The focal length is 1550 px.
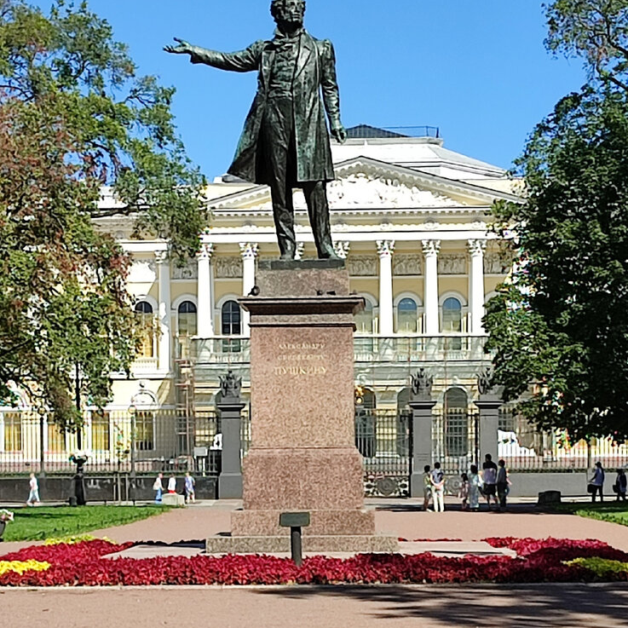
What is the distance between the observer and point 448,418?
56.2 metres

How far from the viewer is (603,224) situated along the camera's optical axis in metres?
39.4

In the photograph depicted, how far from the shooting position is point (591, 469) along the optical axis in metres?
53.9

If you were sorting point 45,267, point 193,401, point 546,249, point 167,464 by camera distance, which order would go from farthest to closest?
point 193,401 → point 167,464 → point 546,249 → point 45,267

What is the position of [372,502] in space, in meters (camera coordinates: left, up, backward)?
(-1.80, -5.78, -47.71)

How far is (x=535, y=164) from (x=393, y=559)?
1068 inches

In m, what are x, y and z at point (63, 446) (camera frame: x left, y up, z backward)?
(10.56, -5.57, -65.22)

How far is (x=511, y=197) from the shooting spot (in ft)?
258

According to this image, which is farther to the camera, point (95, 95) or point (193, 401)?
point (193, 401)

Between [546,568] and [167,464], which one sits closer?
[546,568]

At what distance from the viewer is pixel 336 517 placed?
16031 mm

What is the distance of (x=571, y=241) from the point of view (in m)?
38.7

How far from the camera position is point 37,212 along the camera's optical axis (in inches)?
1349

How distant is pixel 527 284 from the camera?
4110 centimetres

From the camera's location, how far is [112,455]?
61086mm

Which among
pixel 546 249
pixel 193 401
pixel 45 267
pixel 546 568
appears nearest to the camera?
pixel 546 568

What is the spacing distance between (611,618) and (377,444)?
46.8 meters

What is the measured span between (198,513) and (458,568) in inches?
878

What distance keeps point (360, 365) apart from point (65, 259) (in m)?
38.9

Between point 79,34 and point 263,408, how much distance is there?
29771 mm

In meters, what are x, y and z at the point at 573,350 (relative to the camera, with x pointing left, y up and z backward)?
(-6.37, -0.90, -38.29)

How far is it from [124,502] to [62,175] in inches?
652
